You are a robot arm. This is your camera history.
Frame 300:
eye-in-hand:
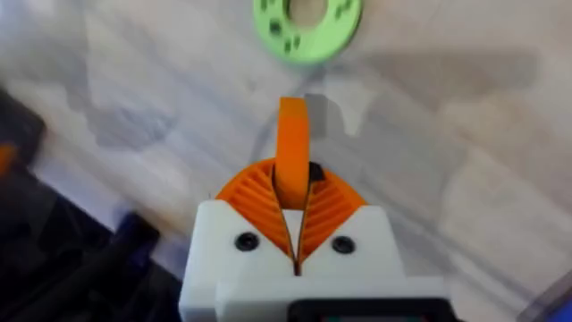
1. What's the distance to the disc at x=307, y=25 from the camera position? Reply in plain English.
28.6 centimeters from the camera.
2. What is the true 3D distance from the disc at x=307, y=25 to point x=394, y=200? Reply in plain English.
I get 18.3 centimeters.
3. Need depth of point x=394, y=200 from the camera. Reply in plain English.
Looks like 31.9 centimeters.
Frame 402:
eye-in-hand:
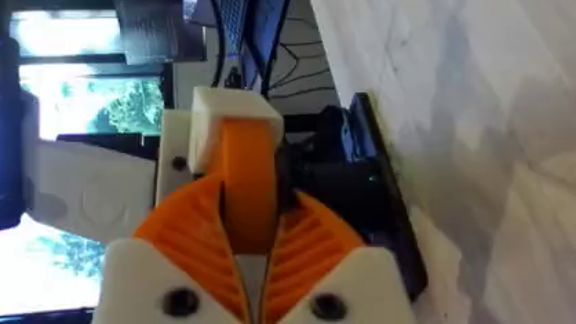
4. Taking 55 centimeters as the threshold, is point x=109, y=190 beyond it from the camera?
nope
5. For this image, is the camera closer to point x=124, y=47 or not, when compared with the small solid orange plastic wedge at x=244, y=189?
nope
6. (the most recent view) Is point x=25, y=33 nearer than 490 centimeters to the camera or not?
yep
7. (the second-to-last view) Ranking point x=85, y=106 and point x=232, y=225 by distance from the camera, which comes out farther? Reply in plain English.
Point x=85, y=106 sits farther back.
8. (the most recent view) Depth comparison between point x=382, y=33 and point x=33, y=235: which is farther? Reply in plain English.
Point x=33, y=235 lies farther out.
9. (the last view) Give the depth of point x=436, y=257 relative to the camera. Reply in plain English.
Around 37.7 centimeters.
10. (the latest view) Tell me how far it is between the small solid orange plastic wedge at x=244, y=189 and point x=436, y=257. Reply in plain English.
~23.6 centimeters
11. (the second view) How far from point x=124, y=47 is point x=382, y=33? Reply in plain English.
181.2 centimeters or so.
